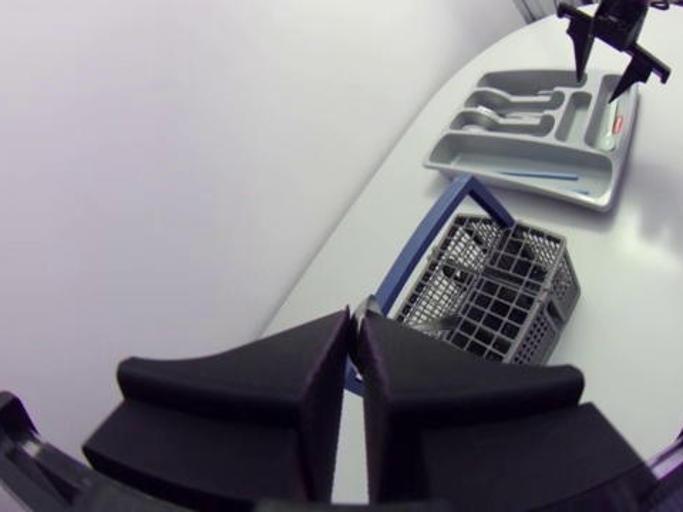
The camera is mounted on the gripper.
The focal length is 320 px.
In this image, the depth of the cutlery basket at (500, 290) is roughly 0.274 meters.
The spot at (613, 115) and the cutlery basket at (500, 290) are 0.386 meters apart.
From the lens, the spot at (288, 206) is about 0.752 meters away.
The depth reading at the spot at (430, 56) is 0.774 meters.
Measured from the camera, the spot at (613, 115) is 0.340 meters away.
